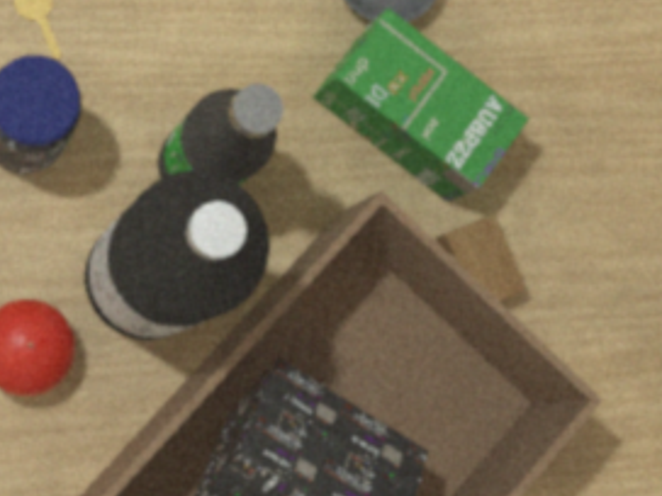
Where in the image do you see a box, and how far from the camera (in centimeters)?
(310,482), 115.6 centimeters

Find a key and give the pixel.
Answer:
(37, 10)

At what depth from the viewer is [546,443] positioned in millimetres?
1228

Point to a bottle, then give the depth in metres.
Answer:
(178, 256), 1.012 metres

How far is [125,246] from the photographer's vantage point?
104.7 cm

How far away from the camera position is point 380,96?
49.48 inches

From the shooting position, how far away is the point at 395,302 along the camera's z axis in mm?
1322

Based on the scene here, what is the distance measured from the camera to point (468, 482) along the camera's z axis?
130.7cm
